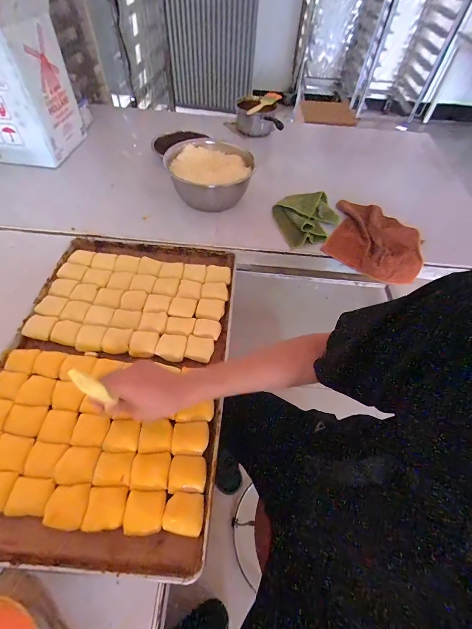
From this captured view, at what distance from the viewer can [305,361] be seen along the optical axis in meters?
0.447

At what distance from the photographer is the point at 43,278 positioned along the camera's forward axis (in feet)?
2.391

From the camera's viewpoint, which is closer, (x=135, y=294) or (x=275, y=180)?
(x=135, y=294)

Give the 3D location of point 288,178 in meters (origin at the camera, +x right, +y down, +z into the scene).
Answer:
(0.256, -0.663, 1.422)

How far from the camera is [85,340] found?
1.843ft

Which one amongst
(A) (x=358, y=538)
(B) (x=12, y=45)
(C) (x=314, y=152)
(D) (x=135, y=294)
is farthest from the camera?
(C) (x=314, y=152)

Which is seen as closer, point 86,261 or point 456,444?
point 456,444

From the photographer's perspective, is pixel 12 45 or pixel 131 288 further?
pixel 12 45

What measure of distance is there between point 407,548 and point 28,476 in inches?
21.84

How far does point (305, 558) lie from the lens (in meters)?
0.455

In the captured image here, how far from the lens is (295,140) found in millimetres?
1252

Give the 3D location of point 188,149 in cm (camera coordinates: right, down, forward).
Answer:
(-13.5, -46.9, 83.1)

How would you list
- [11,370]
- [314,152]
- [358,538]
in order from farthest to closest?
[314,152], [11,370], [358,538]

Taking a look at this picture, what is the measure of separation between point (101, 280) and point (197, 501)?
47.3 cm

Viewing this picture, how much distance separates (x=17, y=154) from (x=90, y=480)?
3.225 ft

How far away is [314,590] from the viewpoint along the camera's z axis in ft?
1.402

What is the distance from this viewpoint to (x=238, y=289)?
56.97 inches

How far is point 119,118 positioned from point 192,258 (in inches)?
39.61

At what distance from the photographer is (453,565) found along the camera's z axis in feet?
1.249

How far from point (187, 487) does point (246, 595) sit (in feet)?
2.261

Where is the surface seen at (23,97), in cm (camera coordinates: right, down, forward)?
(-56.0, -57.2, 76.9)

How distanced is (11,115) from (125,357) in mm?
791

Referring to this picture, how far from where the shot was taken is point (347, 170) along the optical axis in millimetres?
1428
